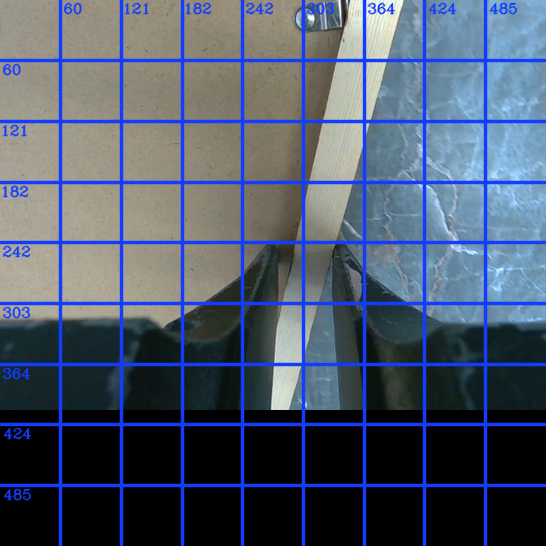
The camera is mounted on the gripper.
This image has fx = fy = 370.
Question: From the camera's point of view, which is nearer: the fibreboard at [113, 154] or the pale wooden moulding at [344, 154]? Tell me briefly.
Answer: The nearer one is the pale wooden moulding.

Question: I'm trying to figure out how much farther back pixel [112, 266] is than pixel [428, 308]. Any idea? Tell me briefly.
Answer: 2.6 cm more distance.

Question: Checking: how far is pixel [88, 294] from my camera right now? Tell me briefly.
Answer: Depth: 19.2 cm.

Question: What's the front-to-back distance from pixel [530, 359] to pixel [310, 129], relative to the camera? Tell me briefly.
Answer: By about 10.5 cm.

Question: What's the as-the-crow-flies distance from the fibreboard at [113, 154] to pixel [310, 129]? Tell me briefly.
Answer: Approximately 8.1 cm.

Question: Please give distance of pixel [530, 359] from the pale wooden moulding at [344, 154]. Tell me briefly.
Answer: roughly 10.1 cm

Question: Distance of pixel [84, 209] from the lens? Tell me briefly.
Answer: The depth is 17.1 cm.

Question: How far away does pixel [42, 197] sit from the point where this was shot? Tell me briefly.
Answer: Its depth is about 17.3 cm.

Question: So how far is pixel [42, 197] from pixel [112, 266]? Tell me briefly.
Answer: About 4.2 cm, straight-line.

